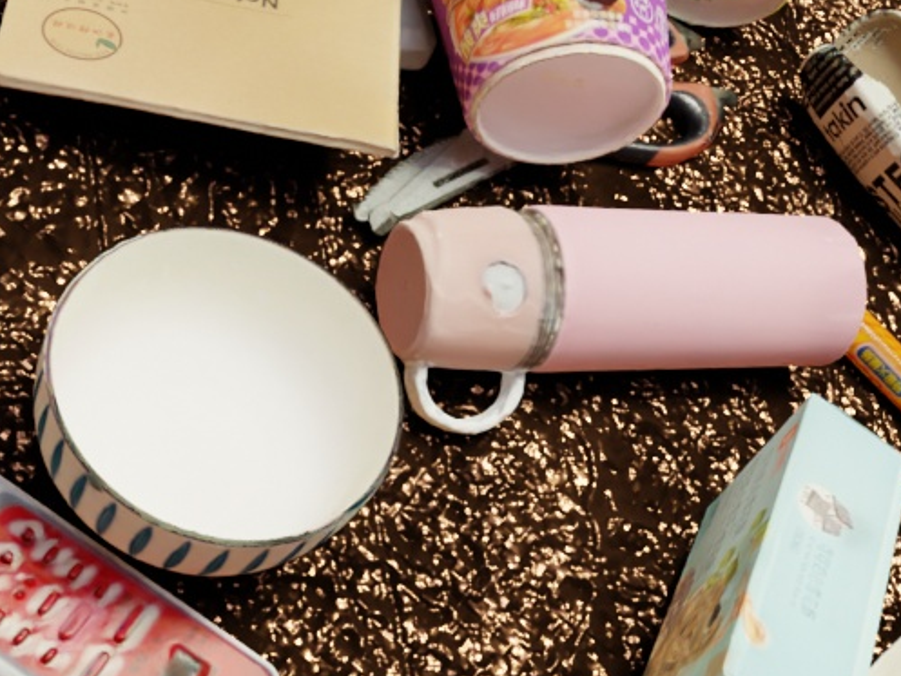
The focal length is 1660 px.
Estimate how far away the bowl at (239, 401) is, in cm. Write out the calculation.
Edge pixels: (32, 405), (401, 405)
Real size ≈ 12.2 cm
Apparent size = 401 - 32 = 369 px
Depth = focal length * real size / apparent size = 1660 * 12.2 / 369 = 54.9 cm
